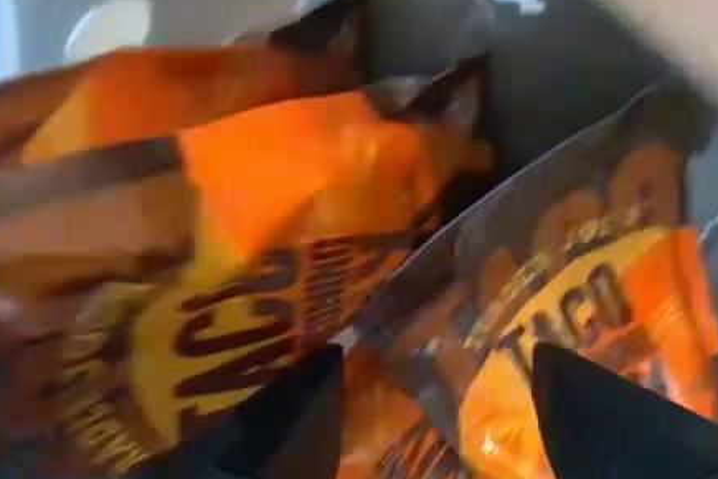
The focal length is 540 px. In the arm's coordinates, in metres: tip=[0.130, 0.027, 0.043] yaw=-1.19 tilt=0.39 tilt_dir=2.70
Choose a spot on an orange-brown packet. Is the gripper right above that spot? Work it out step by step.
Orange-brown packet: pixel (132, 94)
Spot straight below the gripper: (477, 237)
Offset right in the picture ≈ -0.034 m
Offset up in the picture ≈ 0.061 m
Picture right, in the arm's axes = (cos(yaw), sin(yaw)) = (cos(-1.19), sin(-1.19)) = (0.372, -0.928)
Picture up, in the arm's axes = (-sin(yaw), cos(yaw)) = (0.928, 0.372)
Move = offset right × picture right + offset up × picture up = -0.034 × (0.372, -0.928) + 0.061 × (0.928, 0.372) = (0.044, 0.054) m
Goal = tip + move = (0.130, 0.027) + (0.044, 0.054) = (0.174, 0.081) m
Length of the move = √(0.044² + 0.054²) = 0.070 m
Lined up (within 0.02 m)? 0.070 ≥ 0.02, so no
